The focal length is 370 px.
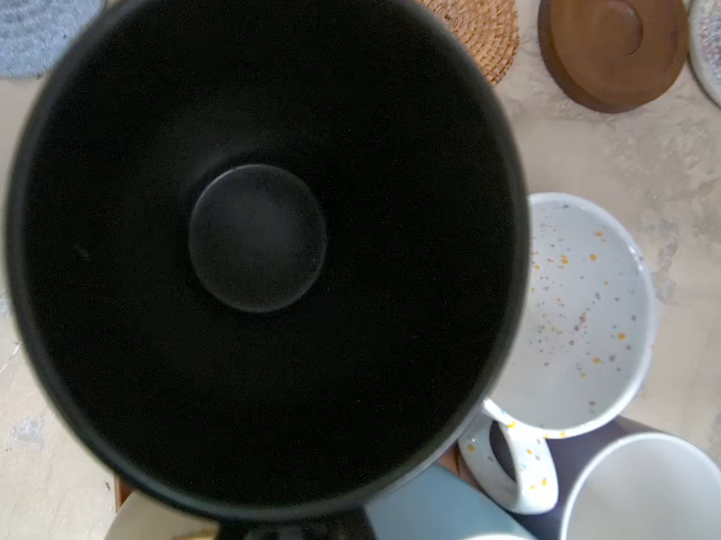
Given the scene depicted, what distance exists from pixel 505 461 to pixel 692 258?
0.762 ft

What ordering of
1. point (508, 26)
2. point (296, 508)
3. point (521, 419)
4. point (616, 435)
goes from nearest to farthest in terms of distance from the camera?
point (296, 508) → point (521, 419) → point (616, 435) → point (508, 26)

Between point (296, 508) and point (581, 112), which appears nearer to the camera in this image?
point (296, 508)

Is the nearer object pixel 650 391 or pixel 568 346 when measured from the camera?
pixel 568 346

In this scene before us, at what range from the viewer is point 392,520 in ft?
0.52

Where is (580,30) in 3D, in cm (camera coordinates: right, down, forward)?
(14.8, -15.5, 28.4)

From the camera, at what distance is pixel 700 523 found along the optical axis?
0.656 feet

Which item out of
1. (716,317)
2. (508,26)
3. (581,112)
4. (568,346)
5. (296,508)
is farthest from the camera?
(716,317)

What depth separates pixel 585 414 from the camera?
167mm

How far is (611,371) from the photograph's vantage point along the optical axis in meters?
0.18

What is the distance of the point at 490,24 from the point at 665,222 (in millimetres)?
183

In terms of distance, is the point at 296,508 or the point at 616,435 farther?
the point at 616,435

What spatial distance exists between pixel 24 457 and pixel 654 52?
0.47 meters

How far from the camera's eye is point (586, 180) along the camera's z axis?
29.1 centimetres

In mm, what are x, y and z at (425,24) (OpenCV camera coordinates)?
(10, -39, 64)

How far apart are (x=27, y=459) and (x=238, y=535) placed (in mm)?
208

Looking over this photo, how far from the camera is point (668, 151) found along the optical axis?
0.31 meters

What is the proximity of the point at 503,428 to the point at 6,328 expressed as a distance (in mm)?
257

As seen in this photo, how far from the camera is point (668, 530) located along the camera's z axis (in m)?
0.21

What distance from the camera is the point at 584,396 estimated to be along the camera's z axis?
0.18 m

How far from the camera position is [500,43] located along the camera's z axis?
269mm

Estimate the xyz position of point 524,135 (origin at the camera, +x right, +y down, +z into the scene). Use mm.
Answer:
(109, -87, 278)

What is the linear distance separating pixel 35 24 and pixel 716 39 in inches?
18.17
